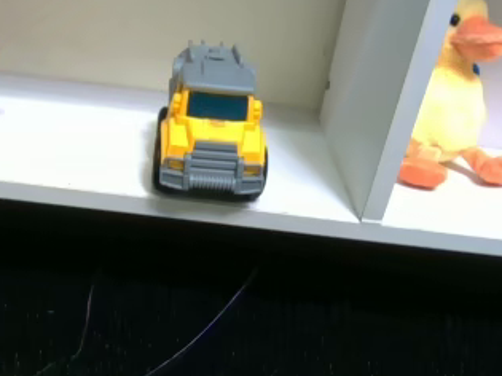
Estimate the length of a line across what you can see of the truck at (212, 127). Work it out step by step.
Physical span ~ 8.4 cm
Edges: (208, 194), (218, 46)
Apparent span = sqrt((218 - 208)**2 + (194 - 46)**2) = 148 px
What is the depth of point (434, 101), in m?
0.338
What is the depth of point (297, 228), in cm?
29.5
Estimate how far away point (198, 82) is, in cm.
26.1
